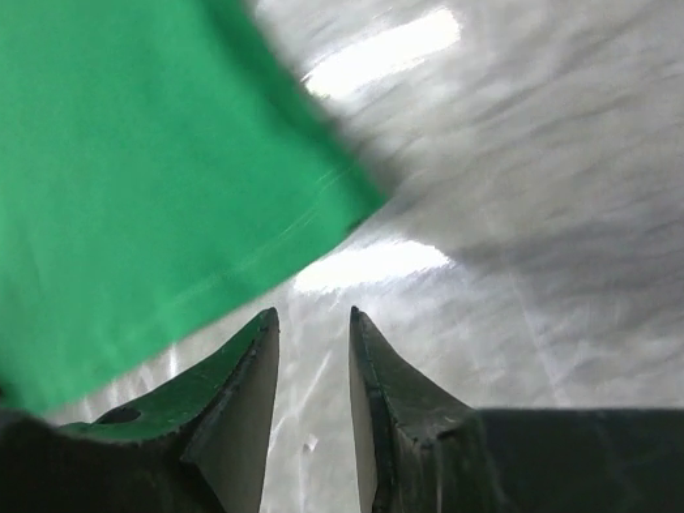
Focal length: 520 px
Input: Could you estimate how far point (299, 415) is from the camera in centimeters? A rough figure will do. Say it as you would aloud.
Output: Twenty-three centimetres.
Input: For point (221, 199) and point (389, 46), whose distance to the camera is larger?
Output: Point (221, 199).
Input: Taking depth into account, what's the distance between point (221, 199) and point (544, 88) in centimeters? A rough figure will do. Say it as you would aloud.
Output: Thirteen centimetres.
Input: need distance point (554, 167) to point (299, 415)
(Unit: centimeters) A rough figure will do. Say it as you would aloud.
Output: Fifteen centimetres.
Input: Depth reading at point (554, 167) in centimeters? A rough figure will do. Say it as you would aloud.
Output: Fifteen centimetres.
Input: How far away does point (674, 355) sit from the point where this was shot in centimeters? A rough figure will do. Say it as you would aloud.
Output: Fifteen centimetres.
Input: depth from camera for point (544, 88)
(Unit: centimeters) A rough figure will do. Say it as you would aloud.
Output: Fourteen centimetres.
